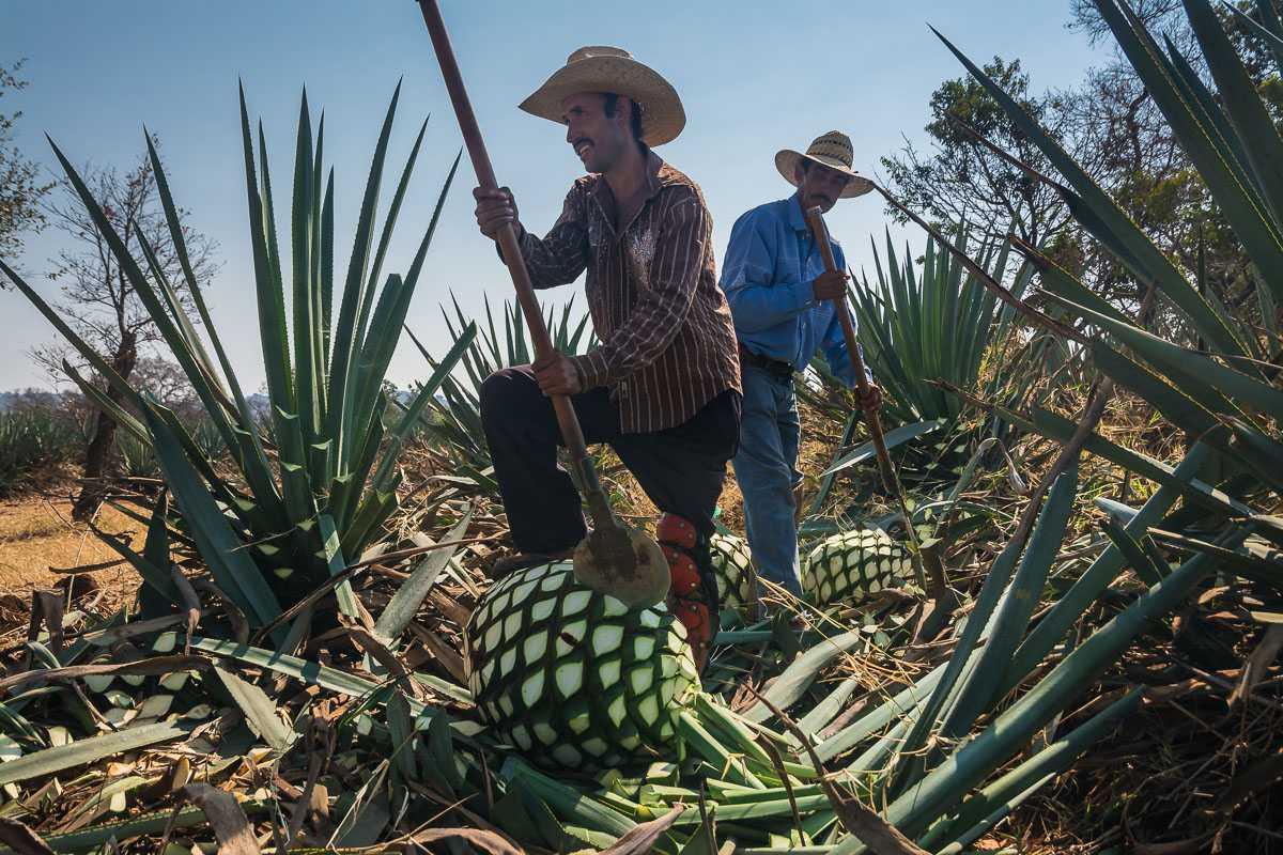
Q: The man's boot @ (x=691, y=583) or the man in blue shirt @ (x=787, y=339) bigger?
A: The man in blue shirt.
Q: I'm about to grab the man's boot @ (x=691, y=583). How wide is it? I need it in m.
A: 0.12 meters.
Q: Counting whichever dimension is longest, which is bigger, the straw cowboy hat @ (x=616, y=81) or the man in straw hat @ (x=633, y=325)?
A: The man in straw hat.
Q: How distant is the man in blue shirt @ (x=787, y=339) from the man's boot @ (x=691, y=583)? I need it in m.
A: 1.18 meters.
